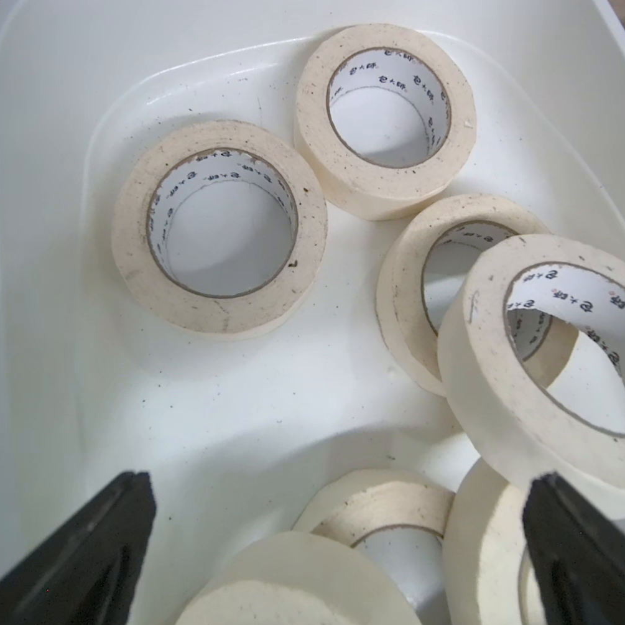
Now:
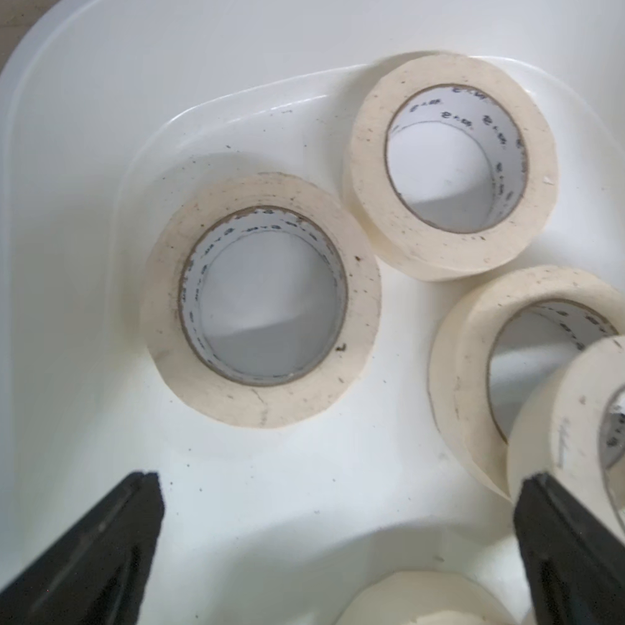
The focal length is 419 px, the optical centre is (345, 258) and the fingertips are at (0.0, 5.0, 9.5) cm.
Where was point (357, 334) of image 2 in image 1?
[307, 252]
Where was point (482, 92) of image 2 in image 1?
[409, 54]
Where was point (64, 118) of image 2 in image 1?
[40, 67]
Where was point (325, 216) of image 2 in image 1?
[276, 155]
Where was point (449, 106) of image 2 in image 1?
[384, 69]
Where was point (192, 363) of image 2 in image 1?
[160, 280]
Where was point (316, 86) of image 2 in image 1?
[267, 55]
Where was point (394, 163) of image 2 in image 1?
[337, 117]
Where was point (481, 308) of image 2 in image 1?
[414, 229]
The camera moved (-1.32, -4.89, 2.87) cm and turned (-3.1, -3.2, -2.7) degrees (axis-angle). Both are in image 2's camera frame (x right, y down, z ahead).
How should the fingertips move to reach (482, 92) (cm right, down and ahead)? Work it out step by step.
Match in image 1: (409, 54)
Lens distortion: small, but non-square pixels can throw off triangulation
Estimated depth ≈ 22.9 cm
Right of the camera ≈ 7.5 cm
Down from the camera ≈ -8.5 cm
From the fingertips = (right, down, depth) − fingertips = (7.5, -8.5, 22.9) − (0.0, 5.0, 9.5) = (7.5, -13.5, 13.4) cm
Between the fingers? no
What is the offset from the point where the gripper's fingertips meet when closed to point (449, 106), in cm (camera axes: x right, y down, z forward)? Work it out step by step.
Match in image 1: (384, 69)
Lens distortion: small, but non-square pixels can throw off triangulation
Estimated depth ≈ 24.4 cm
Right of the camera ≈ 6.1 cm
Down from the camera ≈ -8.3 cm
From the fingertips = (right, down, depth) − fingertips = (6.1, -8.3, 24.4) − (0.0, 5.0, 9.5) = (6.1, -13.3, 14.9) cm
Between the fingers? no
